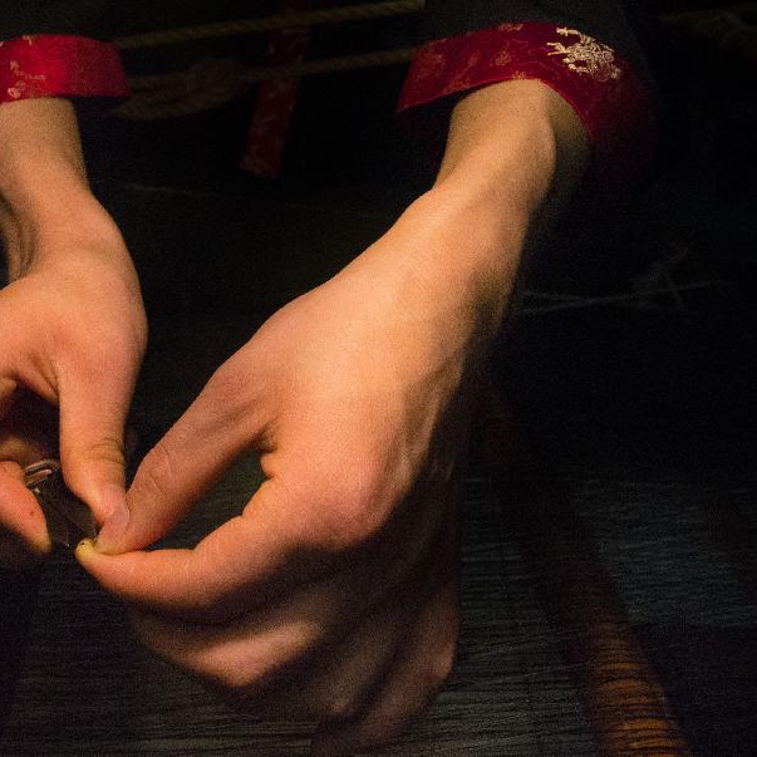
What's the depth of the red embroidered cuff seen at [556, 69] in this frame? Measure in inches.
~16.9 inches
